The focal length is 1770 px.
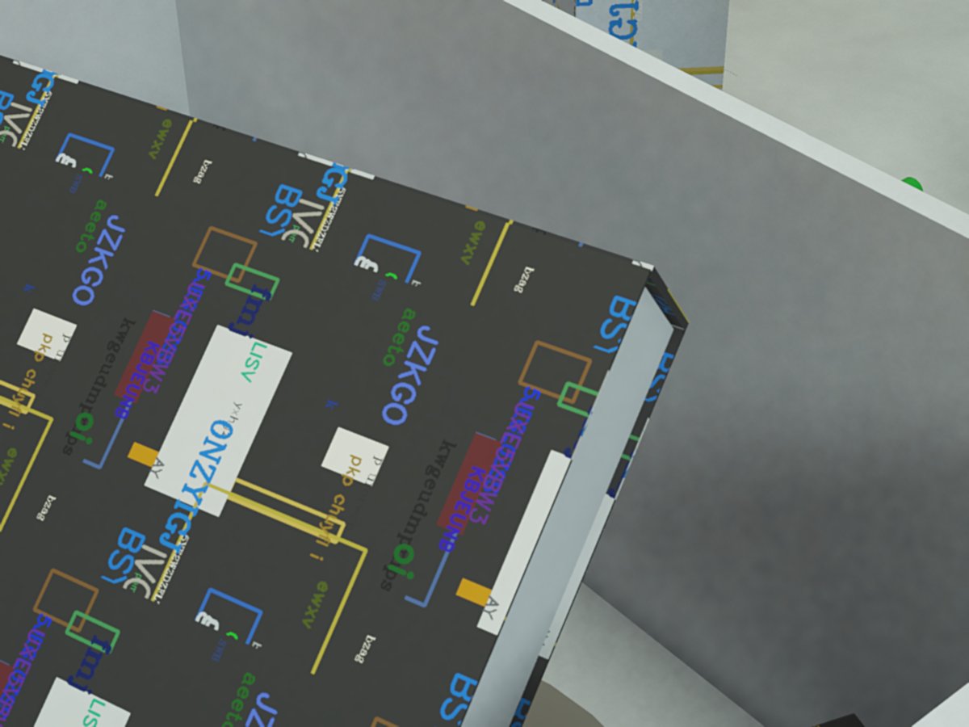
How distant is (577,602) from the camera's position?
49.6 centimetres

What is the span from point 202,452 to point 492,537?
0.06 m

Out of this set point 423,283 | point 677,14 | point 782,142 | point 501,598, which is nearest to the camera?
point 501,598

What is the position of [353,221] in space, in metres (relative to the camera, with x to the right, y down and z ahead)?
(-0.024, -0.026, 0.320)

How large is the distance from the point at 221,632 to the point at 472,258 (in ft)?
0.26

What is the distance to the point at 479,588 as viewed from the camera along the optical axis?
29.4 centimetres

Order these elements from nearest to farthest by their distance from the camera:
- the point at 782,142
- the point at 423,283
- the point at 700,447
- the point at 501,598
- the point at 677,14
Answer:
1. the point at 501,598
2. the point at 423,283
3. the point at 782,142
4. the point at 700,447
5. the point at 677,14

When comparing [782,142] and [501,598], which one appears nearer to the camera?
[501,598]

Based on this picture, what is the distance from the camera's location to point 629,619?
0.49m

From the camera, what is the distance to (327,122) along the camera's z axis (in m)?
0.51

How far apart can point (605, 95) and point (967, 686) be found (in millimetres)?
196

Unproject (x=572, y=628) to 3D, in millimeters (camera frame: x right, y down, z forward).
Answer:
(24, 73, 487)

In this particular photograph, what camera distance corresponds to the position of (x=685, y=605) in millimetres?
465

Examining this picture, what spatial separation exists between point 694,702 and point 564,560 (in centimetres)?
16.4

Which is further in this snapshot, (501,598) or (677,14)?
(677,14)

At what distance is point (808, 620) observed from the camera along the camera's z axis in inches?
16.76

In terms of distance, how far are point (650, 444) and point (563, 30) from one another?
0.11m

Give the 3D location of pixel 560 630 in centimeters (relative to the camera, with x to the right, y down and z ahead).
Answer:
(1.4, 4.8, 32.1)

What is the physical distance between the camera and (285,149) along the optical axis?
0.33 m

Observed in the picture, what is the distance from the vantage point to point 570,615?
491 millimetres

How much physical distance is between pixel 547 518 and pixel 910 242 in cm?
10.5

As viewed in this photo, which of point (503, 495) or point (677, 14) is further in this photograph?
point (677, 14)

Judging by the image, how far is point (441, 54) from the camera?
45.1cm
